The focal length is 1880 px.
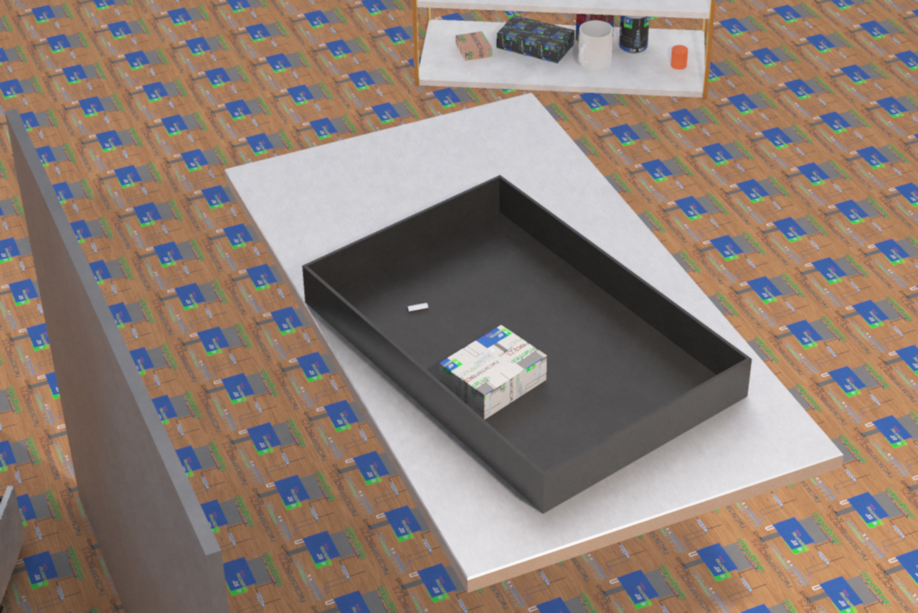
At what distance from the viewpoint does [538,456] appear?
2730mm

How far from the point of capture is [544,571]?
11.374 feet

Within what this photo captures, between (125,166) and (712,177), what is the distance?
4.577 ft

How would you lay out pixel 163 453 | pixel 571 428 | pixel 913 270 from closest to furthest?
pixel 163 453
pixel 571 428
pixel 913 270

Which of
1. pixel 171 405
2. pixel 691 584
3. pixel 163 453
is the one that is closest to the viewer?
pixel 163 453

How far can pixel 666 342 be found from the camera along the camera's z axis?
292.5cm

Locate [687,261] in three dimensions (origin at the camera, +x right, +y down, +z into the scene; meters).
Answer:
(0.508, -0.100, 4.180)

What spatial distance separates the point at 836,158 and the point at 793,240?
352 mm

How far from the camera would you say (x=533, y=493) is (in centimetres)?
264.1

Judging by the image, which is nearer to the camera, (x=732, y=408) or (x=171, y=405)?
(x=732, y=408)

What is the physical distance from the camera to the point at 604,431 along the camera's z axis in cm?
277.1

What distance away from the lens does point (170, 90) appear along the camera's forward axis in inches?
186.60

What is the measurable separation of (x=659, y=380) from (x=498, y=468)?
31.7 cm

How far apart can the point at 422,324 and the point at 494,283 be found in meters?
0.15

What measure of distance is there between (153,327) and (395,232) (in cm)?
112.1

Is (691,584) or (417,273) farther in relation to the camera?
(691,584)

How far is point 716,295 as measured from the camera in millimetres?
4086

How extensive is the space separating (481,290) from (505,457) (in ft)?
1.43

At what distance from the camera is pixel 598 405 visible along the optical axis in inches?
110.81

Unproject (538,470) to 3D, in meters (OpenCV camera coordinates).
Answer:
(0.110, 0.227, 2.605)

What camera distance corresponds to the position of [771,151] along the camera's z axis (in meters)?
4.51

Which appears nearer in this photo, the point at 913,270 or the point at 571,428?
the point at 571,428

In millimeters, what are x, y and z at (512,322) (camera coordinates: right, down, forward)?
(84, 25, 2966)
